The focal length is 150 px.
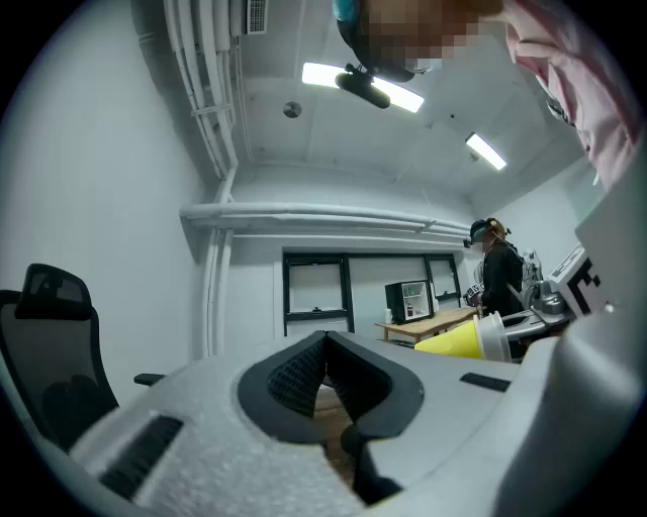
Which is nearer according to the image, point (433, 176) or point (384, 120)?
point (384, 120)

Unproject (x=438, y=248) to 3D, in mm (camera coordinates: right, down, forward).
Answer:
(2149, -164, 2444)

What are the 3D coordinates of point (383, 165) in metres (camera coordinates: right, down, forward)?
(1.088, -1.655, 2.373)

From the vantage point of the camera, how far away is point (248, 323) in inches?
61.90

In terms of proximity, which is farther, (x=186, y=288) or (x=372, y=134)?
(x=372, y=134)

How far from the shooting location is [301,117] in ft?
5.255

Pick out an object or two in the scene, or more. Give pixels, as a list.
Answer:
- paper cup (452, 342)

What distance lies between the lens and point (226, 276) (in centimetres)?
151.3

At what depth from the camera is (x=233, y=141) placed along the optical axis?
5.392ft

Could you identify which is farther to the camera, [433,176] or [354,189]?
[433,176]

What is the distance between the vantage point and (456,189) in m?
2.801

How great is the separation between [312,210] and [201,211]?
116.9 cm

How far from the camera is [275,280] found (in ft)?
5.812

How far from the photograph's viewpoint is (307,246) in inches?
78.55

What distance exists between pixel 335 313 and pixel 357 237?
111.6 centimetres

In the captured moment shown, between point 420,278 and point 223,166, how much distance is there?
11.522 feet

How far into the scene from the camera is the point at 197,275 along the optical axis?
5.257 ft

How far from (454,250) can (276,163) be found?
12.349 ft
